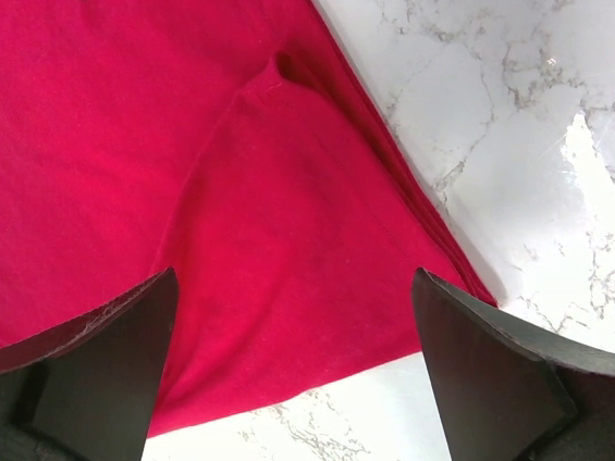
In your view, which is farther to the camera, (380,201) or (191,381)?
(191,381)

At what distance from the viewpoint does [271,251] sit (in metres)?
0.21

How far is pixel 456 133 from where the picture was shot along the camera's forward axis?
0.512 feet

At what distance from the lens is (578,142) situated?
0.14 m

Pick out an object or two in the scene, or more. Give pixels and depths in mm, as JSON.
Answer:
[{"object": "shirt", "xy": [114, 124], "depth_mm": 215}]

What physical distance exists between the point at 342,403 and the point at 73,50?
23.3cm

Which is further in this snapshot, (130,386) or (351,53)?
(351,53)

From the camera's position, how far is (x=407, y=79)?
15.5 centimetres

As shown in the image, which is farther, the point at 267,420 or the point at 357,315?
the point at 267,420

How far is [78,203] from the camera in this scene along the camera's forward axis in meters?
0.25

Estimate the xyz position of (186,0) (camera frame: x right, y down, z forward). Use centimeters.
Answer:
(-5.0, -9.5, 17.2)

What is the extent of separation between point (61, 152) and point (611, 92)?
0.26 m

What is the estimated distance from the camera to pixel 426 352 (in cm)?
13.7

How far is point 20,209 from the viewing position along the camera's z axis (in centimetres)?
27.6

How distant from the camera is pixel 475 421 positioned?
0.10 metres

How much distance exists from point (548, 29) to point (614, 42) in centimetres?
1.9

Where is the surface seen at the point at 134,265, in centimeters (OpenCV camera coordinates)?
(-10.5, 2.1, 25.6)

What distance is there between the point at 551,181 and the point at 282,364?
0.533 ft
